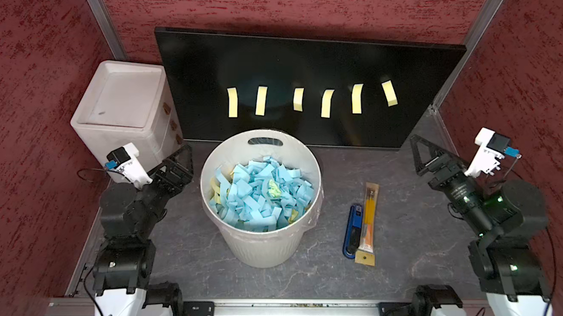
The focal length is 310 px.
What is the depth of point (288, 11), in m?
0.972
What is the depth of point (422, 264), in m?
0.845
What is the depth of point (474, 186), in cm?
53.9
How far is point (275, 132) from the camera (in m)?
0.752
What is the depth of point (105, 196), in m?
0.502
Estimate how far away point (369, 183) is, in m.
0.994
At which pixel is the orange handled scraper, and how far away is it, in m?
(365, 255), 0.845 m
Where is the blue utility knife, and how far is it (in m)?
(352, 237), 0.859 m
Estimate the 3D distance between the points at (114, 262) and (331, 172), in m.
0.696
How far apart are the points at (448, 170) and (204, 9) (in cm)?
81.0
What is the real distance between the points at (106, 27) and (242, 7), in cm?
44.5
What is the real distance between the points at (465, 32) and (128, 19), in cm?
111.8
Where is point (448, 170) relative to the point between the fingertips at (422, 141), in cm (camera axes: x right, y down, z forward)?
0.4, 4.7, -8.8
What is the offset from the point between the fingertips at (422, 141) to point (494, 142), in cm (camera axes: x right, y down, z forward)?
8.0, -0.3, -9.7
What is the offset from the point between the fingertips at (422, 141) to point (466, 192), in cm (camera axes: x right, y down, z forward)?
3.1, 8.6, -9.6
